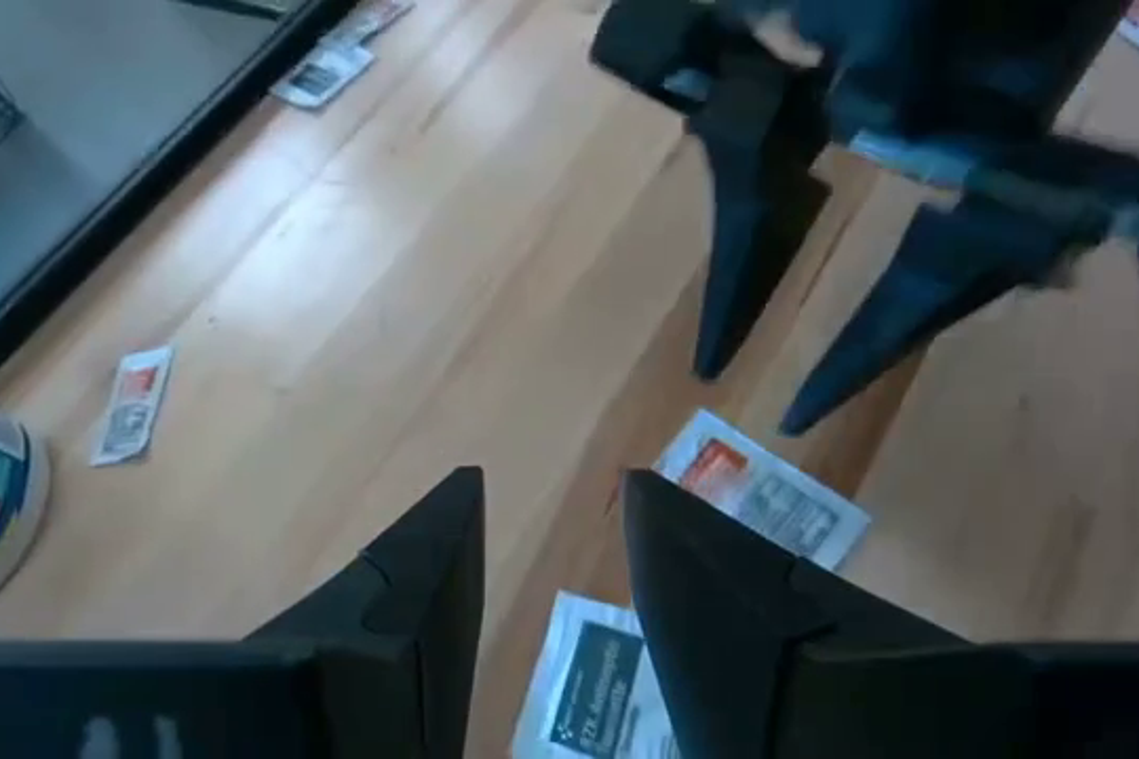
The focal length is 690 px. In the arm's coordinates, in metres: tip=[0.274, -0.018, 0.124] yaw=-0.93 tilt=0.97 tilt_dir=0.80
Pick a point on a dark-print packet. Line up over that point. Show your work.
Dark-print packet: at (591, 675)
Going straight down, the gripper lands at: (624, 677)
Error right in the image ≈ -0.010 m
Error up in the image ≈ 0.001 m
Image right, in the arm's axes = (cos(yaw), sin(yaw)) = (cos(-0.93), sin(-0.93)) = (0.598, -0.802)
Image up, in the arm's axes = (-sin(yaw), cos(yaw)) = (0.802, 0.598)
Move = error right * image right + error up * image up = -0.010 * (0.598, -0.802) + 0.001 * (0.802, 0.598) = (-0.005, 0.009) m
New position = tip + move = (0.274, -0.018) + (-0.005, 0.009) = (0.269, -0.009) m
Length of the move = sqrt((-0.005)^2 + 0.009^2) = 0.010 m
Lined up already (within 0.02 m)? 0.010 < 0.02, so yes
